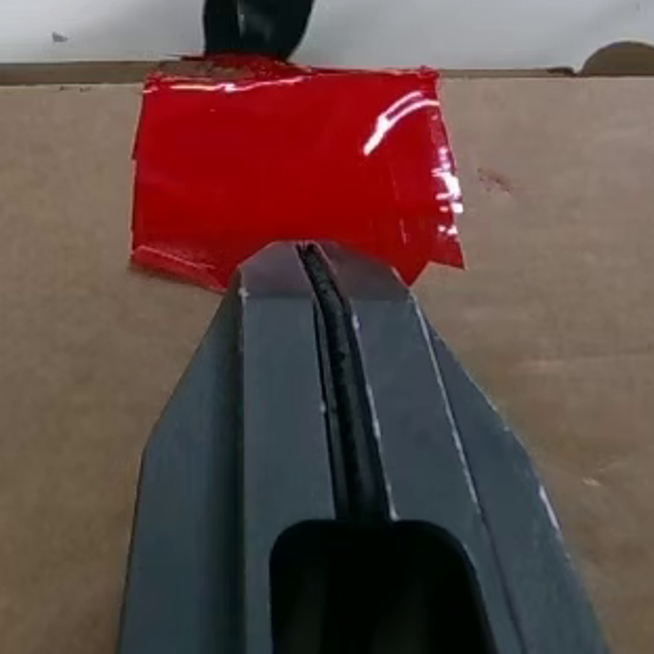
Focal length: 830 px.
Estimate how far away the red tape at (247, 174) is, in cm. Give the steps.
Physical span ~ 4.9 cm
Edges: (133, 174), (457, 174)
Span in the image = 457 - 133 = 324 px
Depth = focal length * physical span / span in the image = 830 * 4.9 / 324 = 12.6 cm
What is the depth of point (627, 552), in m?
0.089
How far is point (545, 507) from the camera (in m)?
0.062
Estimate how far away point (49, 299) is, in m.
0.116
